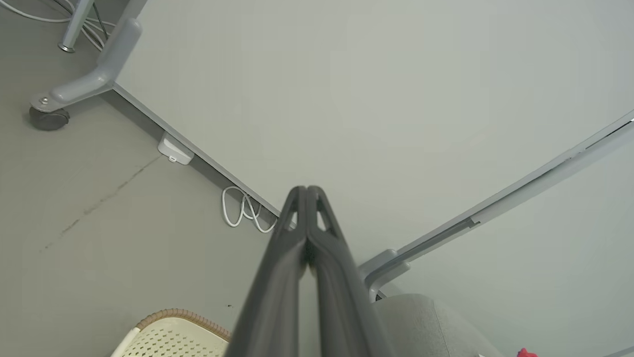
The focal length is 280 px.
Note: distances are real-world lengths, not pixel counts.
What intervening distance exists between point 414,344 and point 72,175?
79.5 cm

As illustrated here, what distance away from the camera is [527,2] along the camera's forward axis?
56.2cm

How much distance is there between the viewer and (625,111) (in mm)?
663

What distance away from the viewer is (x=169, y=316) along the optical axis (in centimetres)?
39.4

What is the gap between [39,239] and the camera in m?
0.455

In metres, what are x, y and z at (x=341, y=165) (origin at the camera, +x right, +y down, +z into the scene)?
(0.070, -0.036, 0.784)

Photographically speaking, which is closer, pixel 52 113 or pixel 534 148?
pixel 52 113

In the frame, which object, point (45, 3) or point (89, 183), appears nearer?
point (89, 183)

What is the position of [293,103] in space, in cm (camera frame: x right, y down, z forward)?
(-5.9, -18.9, 69.8)

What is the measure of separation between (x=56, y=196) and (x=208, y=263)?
0.333 meters

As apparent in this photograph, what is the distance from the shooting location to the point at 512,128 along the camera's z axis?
70.3 cm

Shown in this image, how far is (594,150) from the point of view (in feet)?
2.357

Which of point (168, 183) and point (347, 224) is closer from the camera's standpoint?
point (168, 183)

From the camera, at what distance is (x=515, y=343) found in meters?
1.169

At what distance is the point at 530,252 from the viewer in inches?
35.72

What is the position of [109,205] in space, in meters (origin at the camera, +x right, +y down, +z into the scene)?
(-0.439, 0.058, 0.579)

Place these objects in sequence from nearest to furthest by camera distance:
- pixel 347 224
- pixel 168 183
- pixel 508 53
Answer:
1. pixel 508 53
2. pixel 168 183
3. pixel 347 224

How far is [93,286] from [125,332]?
9.7 centimetres

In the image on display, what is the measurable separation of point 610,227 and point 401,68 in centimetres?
84.1

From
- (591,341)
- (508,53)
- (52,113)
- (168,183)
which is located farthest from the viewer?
(591,341)

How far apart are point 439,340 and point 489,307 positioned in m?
0.655

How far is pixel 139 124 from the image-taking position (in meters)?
0.771

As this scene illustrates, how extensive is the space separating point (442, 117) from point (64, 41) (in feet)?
3.375
